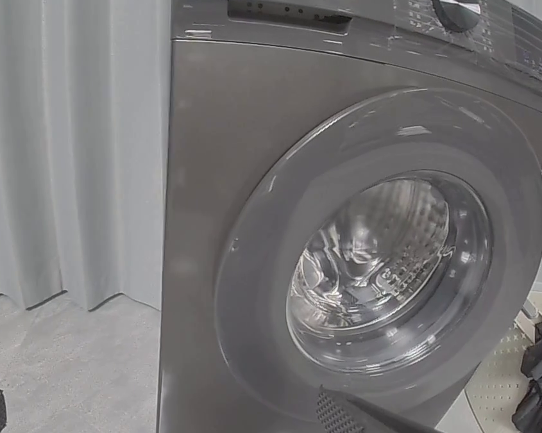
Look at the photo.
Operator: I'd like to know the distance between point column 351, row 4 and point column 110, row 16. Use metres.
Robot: 0.673 metres
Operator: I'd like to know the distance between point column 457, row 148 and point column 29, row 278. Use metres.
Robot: 1.033 metres
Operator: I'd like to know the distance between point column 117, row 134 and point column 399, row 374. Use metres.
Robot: 0.801 metres
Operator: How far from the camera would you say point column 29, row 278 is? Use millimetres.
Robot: 794 millimetres
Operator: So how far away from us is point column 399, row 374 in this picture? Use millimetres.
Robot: 487 millimetres
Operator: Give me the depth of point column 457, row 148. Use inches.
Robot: 14.3 inches
